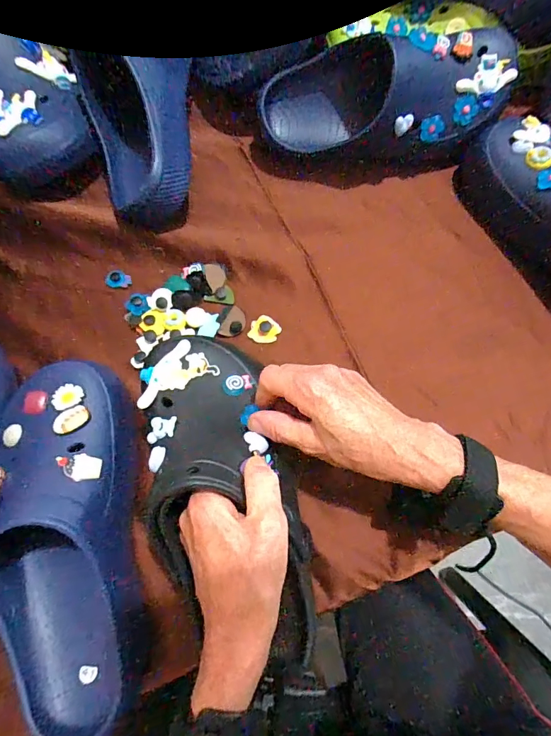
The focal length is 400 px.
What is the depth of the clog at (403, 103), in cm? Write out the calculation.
Edge pixels: (257, 108), (511, 92)
Real span ≈ 26.3 cm
Apparent span = √((511 - 257)² + (108 - 92)²) = 255 px
Distance = focal length × real span / apparent span = 400 × 26.3 / 255 = 41.3 cm
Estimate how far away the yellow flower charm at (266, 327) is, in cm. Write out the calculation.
Edge pixels: (250, 323), (277, 338)
Real span ≈ 3.1 cm
Apparent span = √((277 - 250)² + (338 - 323)²) = 31 px
Distance = focal length × real span / apparent span = 400 × 3.1 / 31 = 40.0 cm
